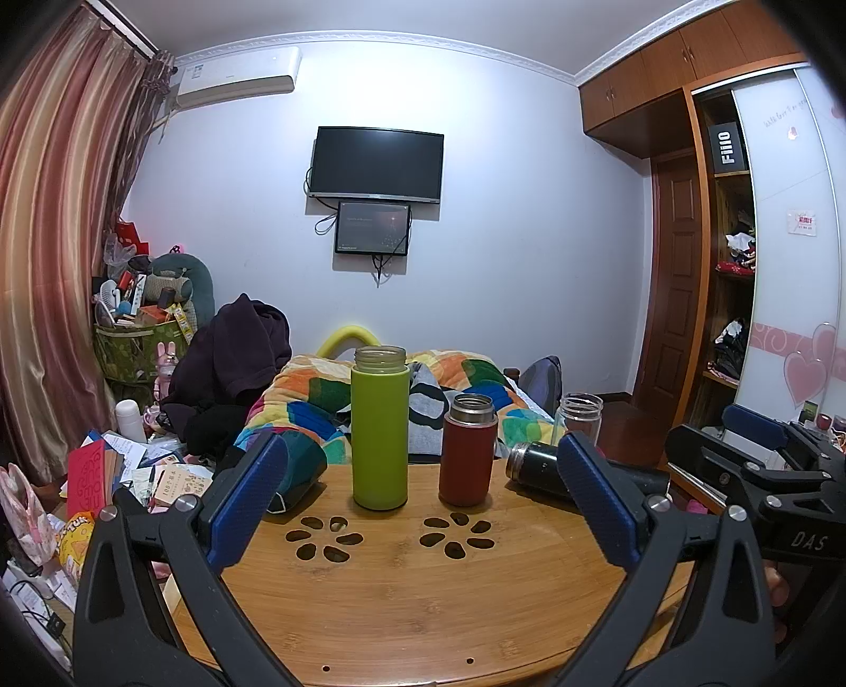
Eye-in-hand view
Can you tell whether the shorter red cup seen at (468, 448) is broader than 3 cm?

yes

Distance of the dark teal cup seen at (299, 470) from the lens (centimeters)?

31.8

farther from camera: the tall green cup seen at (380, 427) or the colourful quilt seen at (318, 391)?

colourful quilt

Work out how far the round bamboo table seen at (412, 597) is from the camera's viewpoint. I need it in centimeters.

20.7

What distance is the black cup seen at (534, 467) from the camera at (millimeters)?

358

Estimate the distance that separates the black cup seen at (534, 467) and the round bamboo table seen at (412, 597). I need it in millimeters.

217

